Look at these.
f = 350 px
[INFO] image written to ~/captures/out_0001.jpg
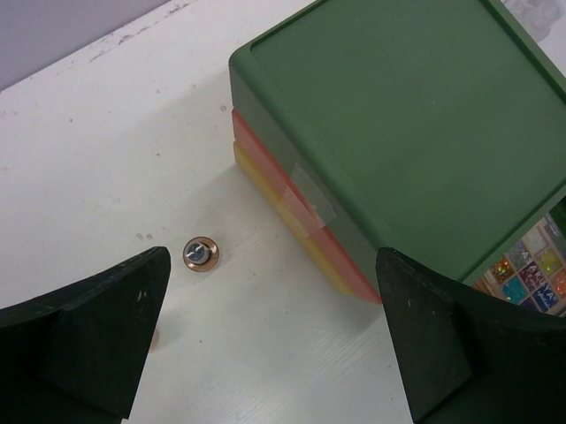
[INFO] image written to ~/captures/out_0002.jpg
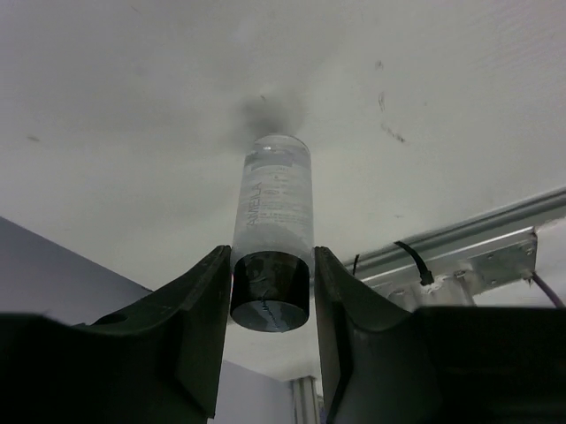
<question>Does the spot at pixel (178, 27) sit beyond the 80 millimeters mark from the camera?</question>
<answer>yep</answer>
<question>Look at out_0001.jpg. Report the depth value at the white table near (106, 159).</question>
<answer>roughly 403 millimeters</answer>
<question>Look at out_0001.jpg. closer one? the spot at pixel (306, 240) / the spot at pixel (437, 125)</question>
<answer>the spot at pixel (437, 125)</answer>
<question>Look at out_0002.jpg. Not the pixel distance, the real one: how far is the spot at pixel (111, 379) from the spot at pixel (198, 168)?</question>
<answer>roughly 184 millimeters</answer>
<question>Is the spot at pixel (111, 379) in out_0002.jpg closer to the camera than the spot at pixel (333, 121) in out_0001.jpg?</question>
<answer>yep</answer>
